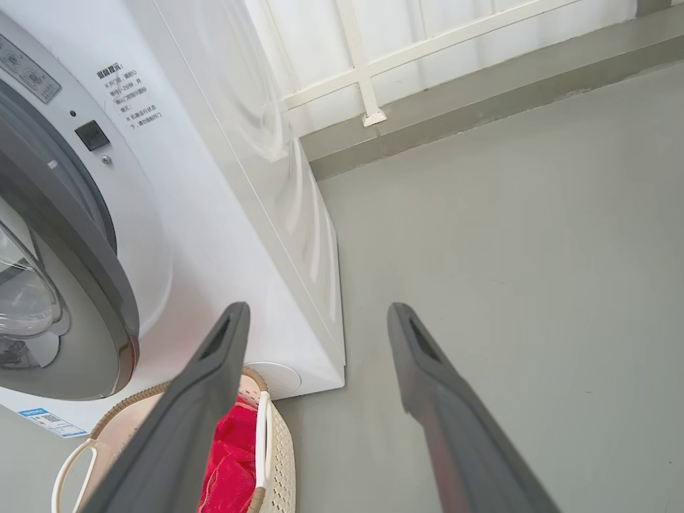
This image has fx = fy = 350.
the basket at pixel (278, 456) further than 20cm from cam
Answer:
Yes
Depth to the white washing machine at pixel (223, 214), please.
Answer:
About 33.9cm
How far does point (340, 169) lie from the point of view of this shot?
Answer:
About 113.5cm
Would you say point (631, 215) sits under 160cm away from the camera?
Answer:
Yes
